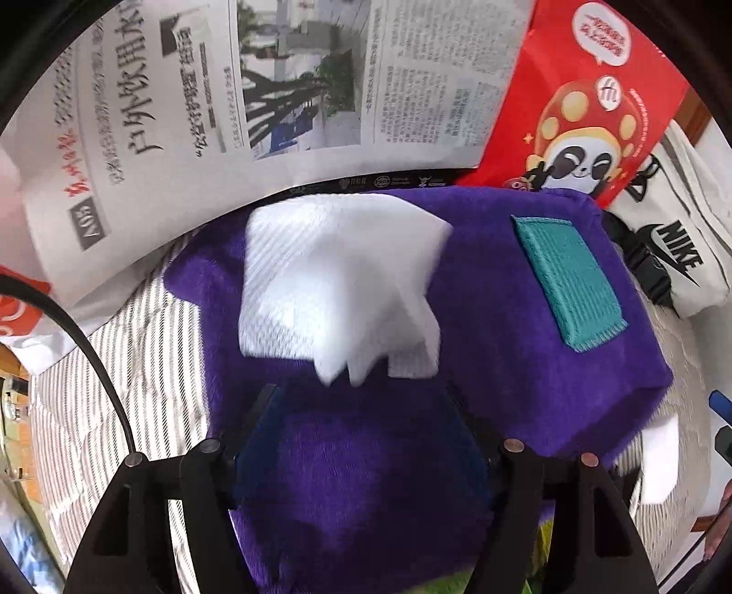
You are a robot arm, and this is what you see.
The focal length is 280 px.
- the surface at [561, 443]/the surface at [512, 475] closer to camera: the surface at [512, 475]
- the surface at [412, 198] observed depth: 6.5 inches
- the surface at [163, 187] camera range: 3.7 inches
